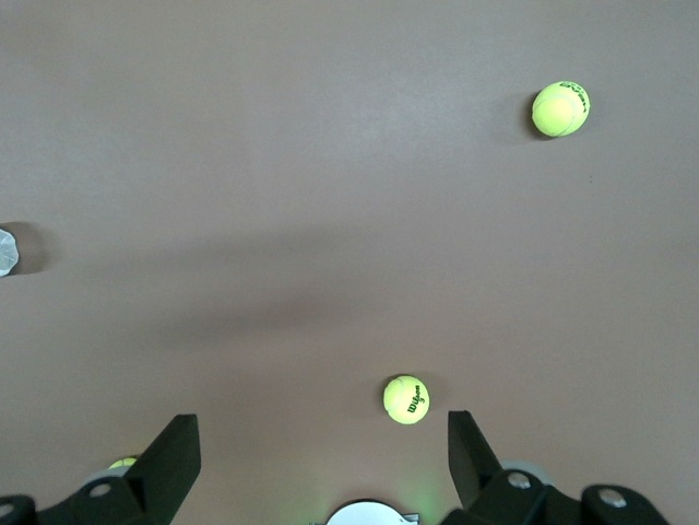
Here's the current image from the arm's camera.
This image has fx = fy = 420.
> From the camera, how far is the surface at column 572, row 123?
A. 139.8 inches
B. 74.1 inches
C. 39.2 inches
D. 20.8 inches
D
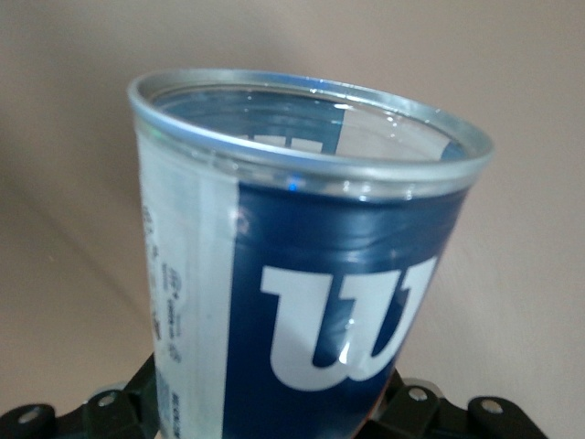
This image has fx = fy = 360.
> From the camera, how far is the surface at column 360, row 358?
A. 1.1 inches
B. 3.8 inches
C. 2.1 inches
B
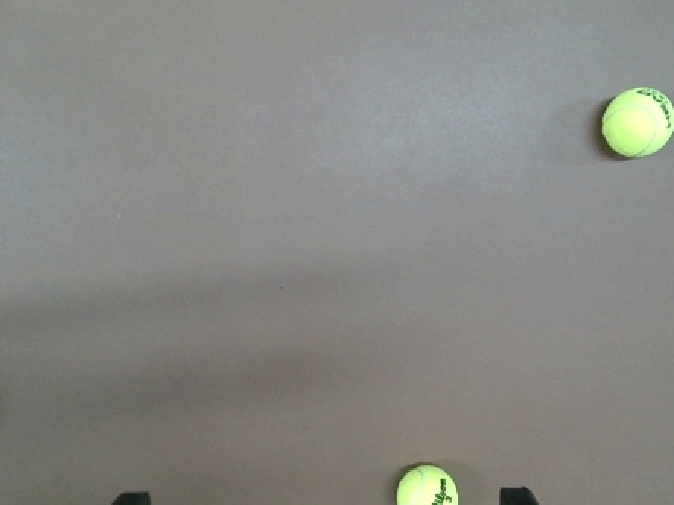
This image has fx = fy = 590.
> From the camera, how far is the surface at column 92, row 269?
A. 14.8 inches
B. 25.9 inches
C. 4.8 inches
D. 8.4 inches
B
